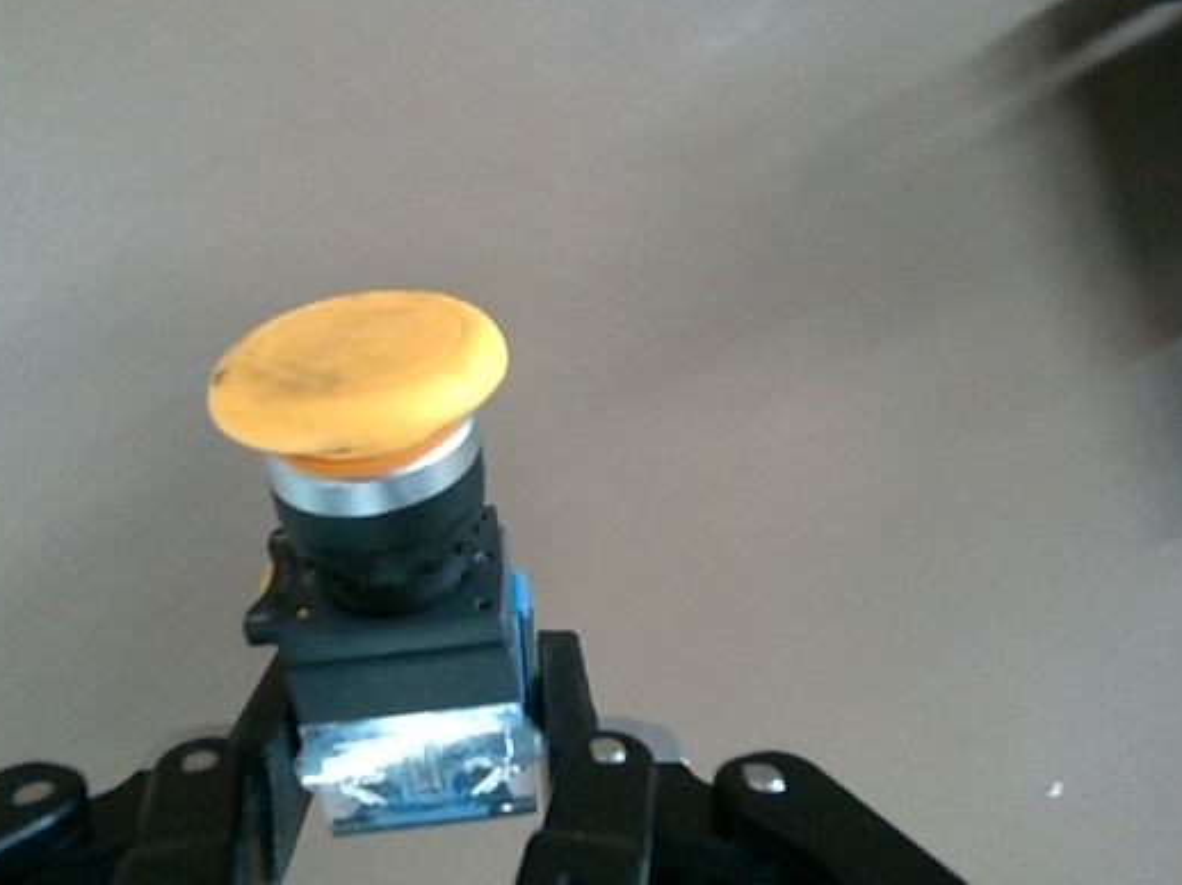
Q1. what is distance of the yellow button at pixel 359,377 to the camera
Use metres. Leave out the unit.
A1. 0.107

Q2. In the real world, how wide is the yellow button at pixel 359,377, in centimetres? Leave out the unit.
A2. 3.7

